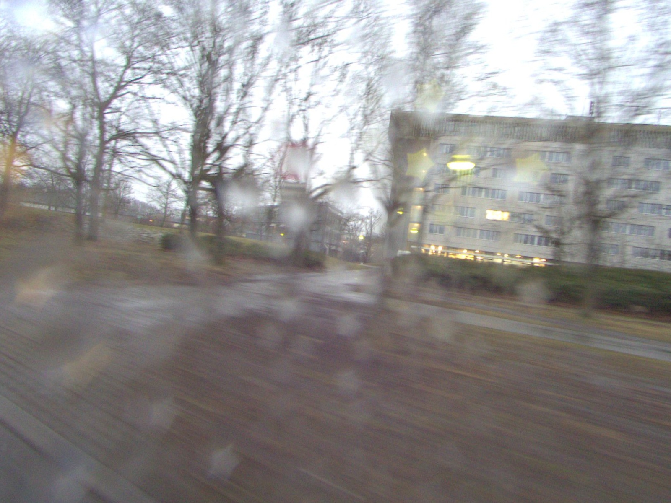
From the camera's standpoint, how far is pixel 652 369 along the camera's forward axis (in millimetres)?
6651

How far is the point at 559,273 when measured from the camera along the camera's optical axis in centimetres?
2054

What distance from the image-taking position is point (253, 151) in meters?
6.23

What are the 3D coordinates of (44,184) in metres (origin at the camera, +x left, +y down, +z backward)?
(12.57, -2.77, -18.44)

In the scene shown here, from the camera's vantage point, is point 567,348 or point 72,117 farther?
point 72,117

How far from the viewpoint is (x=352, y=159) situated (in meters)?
6.32

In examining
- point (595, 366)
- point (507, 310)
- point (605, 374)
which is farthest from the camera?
point (507, 310)

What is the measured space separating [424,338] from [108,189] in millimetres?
32194

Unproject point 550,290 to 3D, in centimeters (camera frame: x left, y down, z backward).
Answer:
(-1071, 186, -2020)

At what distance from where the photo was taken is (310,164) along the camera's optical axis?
20.5 ft

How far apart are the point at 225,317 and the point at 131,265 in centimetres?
804

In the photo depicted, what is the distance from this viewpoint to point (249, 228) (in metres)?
6.32

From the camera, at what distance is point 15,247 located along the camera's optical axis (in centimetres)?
1566

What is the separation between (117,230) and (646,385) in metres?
33.6

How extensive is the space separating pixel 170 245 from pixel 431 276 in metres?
15.4

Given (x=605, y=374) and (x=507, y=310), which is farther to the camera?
(x=507, y=310)

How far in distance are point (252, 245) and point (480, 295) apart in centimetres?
1660

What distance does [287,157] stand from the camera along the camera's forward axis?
6338mm

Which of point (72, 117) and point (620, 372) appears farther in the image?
point (72, 117)

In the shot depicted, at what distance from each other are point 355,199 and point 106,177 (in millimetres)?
32125

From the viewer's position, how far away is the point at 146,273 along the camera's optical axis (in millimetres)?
12249

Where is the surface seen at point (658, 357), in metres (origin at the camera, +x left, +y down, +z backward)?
(-6.30, 1.98, -7.80)

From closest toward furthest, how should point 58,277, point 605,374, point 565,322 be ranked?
point 605,374
point 58,277
point 565,322
